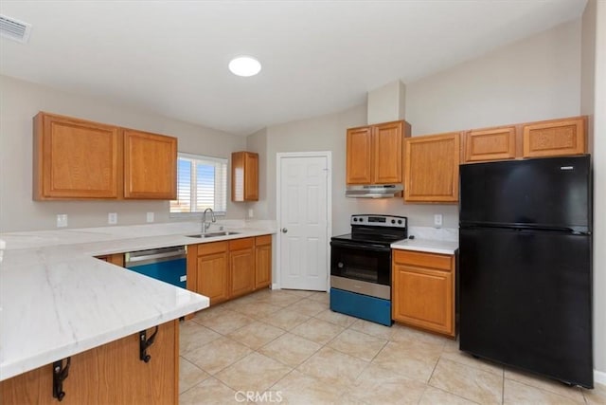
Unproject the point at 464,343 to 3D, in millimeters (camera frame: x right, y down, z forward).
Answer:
(1334, 1166, 2436)

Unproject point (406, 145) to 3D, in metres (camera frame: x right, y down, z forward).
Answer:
(1.11, -0.61, 3.15)

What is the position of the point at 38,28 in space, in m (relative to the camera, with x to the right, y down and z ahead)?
(-1.86, -1.22, 2.07)

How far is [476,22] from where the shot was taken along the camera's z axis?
2.52 m

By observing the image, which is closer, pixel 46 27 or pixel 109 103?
pixel 46 27

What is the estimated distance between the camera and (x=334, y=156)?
13.4 ft

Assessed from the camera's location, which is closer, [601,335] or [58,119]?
[601,335]

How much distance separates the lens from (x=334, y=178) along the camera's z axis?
409cm

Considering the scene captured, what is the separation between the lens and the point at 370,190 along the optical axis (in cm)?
336

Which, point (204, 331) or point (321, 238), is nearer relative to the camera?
point (204, 331)

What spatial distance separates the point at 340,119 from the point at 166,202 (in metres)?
2.53

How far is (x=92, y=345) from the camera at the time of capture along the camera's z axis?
0.92 m

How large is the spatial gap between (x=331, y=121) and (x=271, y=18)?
200 centimetres

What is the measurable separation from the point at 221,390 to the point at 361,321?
5.47ft

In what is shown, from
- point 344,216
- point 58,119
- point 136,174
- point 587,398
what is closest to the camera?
point 587,398

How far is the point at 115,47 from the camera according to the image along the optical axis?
2.36 meters

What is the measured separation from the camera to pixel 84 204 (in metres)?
2.96

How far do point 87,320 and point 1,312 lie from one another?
35cm

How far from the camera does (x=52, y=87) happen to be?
275cm

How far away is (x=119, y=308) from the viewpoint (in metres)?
1.13

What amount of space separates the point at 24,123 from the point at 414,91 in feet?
12.9

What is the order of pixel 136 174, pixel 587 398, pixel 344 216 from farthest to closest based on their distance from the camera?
pixel 344 216
pixel 136 174
pixel 587 398

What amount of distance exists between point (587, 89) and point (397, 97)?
159 centimetres
